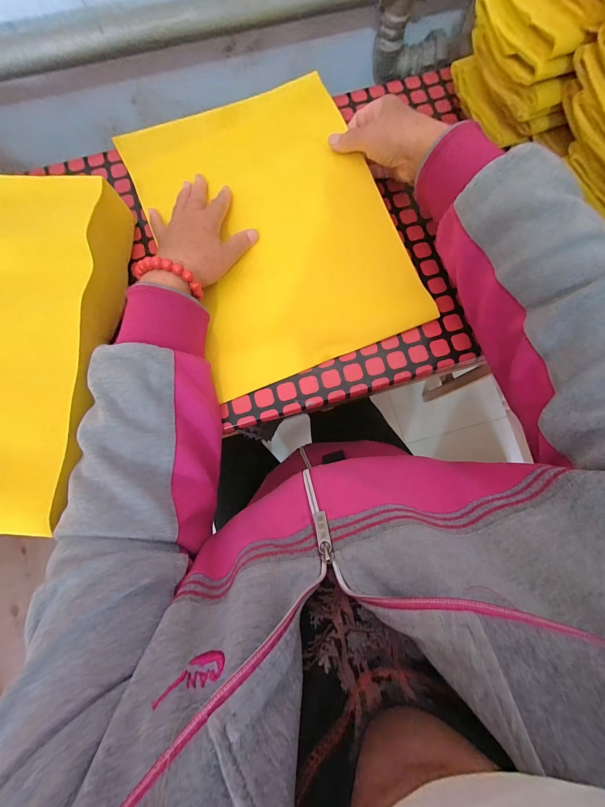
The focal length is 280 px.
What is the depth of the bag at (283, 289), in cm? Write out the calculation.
Opposite edges: (226, 105), (331, 359)
True size: about 33.7 cm
Apparent size = sqrt((331 - 226)^2 + (359 - 105)^2) = 275 px
Distance from the camera = focal length * true size / apparent size = 280 * 33.7 / 275 = 34.3 cm
